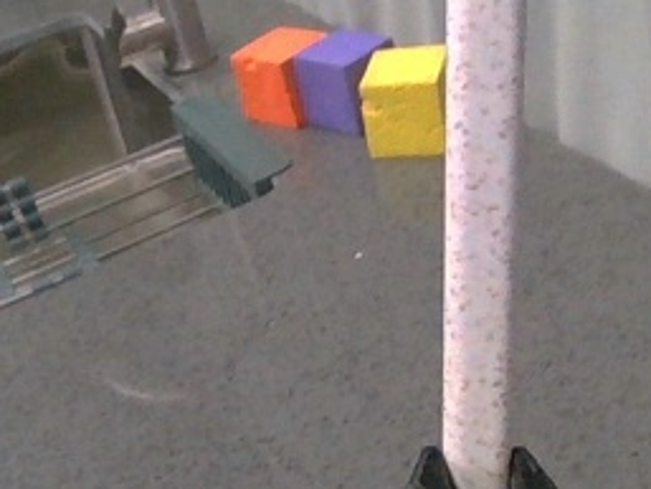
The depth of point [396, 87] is 72.1 centimeters.
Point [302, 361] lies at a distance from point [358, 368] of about 3.6 centimeters.
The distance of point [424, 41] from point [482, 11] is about 78.5 centimeters.
